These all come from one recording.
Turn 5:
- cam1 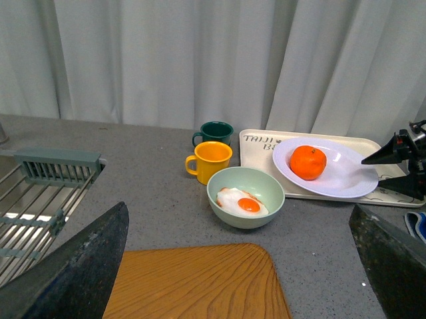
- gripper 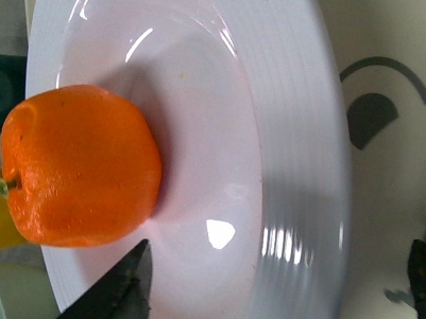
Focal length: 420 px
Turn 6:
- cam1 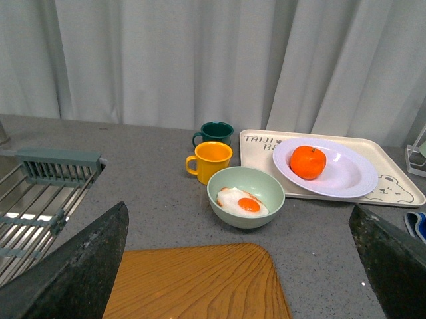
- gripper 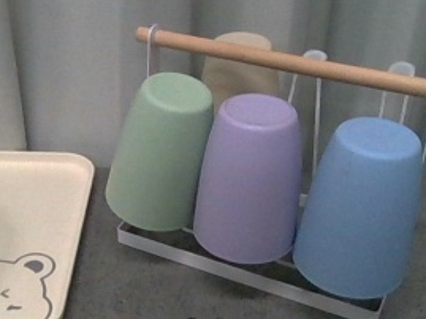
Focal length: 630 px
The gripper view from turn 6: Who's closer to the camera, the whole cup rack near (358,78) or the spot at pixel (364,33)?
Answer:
Closer: the whole cup rack near (358,78)
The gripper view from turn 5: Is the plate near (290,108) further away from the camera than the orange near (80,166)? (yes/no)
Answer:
No.
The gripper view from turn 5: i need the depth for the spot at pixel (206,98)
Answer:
The depth is 6.6 in.
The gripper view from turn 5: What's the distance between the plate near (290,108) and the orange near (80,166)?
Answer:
About 3.7 in.
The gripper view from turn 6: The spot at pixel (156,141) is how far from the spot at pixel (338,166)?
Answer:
My estimate is 5.1 in.
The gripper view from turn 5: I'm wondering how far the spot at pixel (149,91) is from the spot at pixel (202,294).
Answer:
~3.7 in
